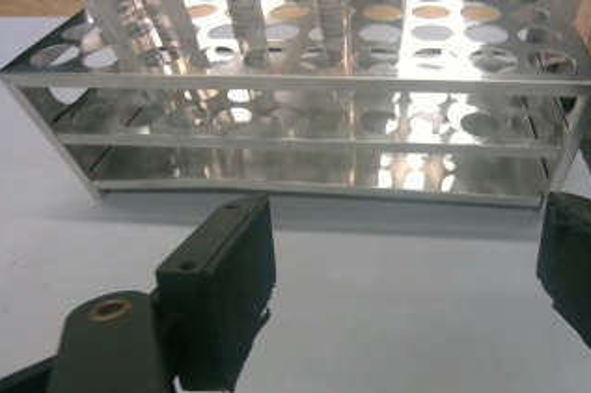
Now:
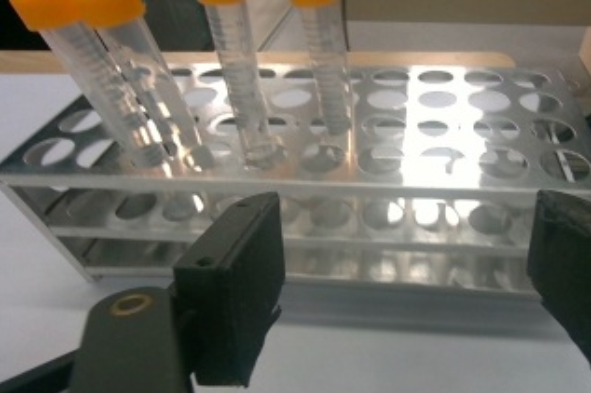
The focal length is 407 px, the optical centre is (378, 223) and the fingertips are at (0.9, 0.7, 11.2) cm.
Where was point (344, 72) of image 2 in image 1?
out of view
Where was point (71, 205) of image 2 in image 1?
[77, 115]
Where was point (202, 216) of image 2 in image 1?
[202, 125]
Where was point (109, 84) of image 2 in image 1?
out of view
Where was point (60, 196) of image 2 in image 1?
[66, 108]
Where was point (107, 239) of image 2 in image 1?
[113, 147]
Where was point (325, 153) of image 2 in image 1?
[323, 57]
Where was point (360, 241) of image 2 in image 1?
[358, 142]
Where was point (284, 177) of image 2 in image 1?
[283, 73]
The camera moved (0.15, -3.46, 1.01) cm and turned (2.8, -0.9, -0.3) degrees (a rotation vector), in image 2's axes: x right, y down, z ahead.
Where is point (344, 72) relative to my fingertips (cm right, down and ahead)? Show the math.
In image 1: out of view, so can't triangulate
Estimated depth ≈ 18.8 cm
Right of the camera = (x - centre x) * depth / focal length = (344 - 378) * 18.8 / 407 = -1.6 cm
Down from the camera = (y - centre y) * depth / focal length = (72 - 223) * 18.8 / 407 = -7.0 cm
Offset = (right, down, depth) - fingertips = (-1.6, -7.0, 18.8) - (0.9, 0.7, 11.2) = (-2.5, -7.7, 7.6) cm
If I closed now, would that point be between the fingertips? no
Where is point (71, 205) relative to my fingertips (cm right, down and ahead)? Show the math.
In image 1: (77, 115)
Lens distortion: small
With the camera's turn undone = (77, 115) rotated by (-2.8, 0.9, 0.3) degrees = (91, 136)
Disparity in y = 136 - 205 = -69 px
Pixels from centre = 136 - 223 = -87 px
Depth = (focal length * move down - pixels from centre * move ahead) / disparity = (407 * (-3.46) - (-87) * 1.01) / (-69) = (-1408.22 - (-87.87)) / (-69) = -1320.35 / (-69) = 19.1 cm
Right of the camera = (x - centre x) * depth / focal length = (71 - 378) * 19.1 / 407 = -14.4 cm
Down from the camera = (y - centre y) * depth / focal length = (205 - 223) * 19.1 / 407 = -0.8 cm
Offset = (right, down, depth) - fingertips = (-14.4, -0.8, 19.1) - (0.9, 0.7, 11.2) = (-15.3, -1.5, 7.9) cm
If I closed now, would that point be between the fingertips? no
